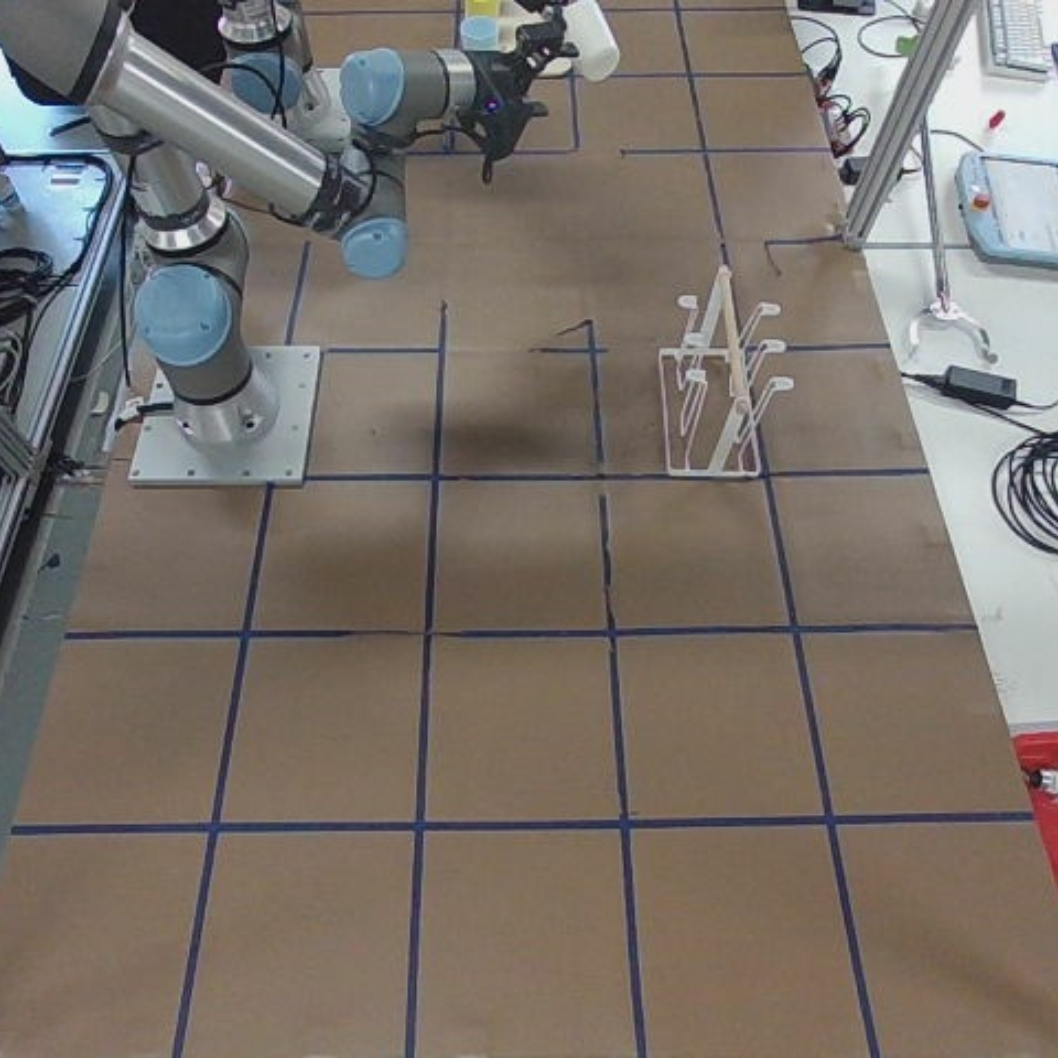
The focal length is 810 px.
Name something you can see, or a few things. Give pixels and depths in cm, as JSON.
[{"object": "black power adapter", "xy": [957, 378], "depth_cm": 133.3}, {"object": "blue teach pendant", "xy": [1019, 210], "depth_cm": 151.3}, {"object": "aluminium frame post", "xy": [935, 38], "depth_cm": 110.4}, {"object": "white wire cup rack", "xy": [721, 424], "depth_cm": 107.2}, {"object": "white keyboard", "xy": [1015, 40], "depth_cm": 176.2}]
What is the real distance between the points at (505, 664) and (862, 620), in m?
0.467
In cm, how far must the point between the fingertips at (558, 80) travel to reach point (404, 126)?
27.1
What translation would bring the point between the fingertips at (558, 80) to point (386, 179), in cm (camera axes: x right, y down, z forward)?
-21.1, 19.5, -14.6
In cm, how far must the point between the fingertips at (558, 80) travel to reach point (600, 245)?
33.8
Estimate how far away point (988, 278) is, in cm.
145.9
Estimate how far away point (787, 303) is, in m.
1.337
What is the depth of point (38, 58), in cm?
72.7
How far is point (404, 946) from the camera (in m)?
0.884
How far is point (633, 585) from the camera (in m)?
1.089
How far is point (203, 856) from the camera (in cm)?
92.9
